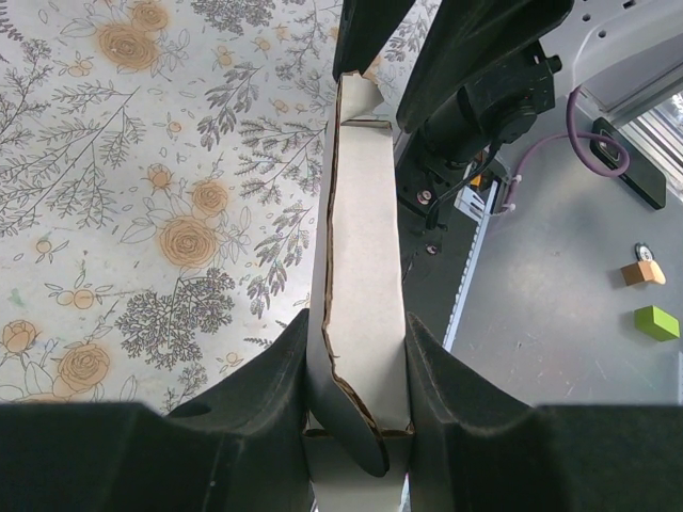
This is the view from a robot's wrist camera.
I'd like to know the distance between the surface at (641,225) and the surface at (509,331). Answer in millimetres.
349
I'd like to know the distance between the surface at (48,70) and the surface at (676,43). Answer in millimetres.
728
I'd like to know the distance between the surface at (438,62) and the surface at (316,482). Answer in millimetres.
139
